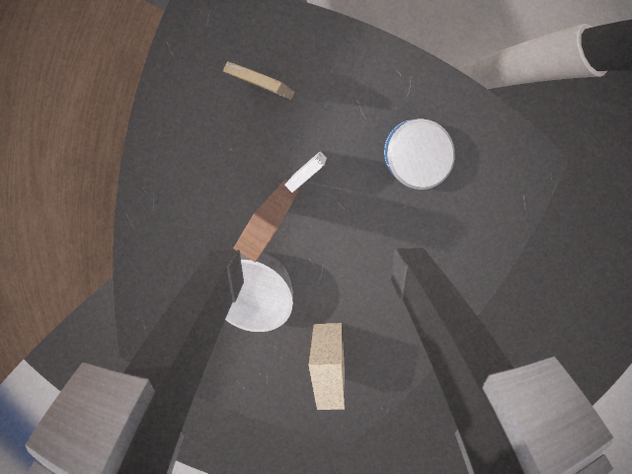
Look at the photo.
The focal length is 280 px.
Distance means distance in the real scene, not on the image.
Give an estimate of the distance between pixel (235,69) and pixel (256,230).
Approximately 16 centimeters.
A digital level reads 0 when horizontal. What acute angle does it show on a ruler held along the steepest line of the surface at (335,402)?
Approximately 0°.
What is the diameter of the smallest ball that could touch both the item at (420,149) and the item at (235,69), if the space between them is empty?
Approximately 13 centimeters.
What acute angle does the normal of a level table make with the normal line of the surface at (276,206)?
Approximately 90°.
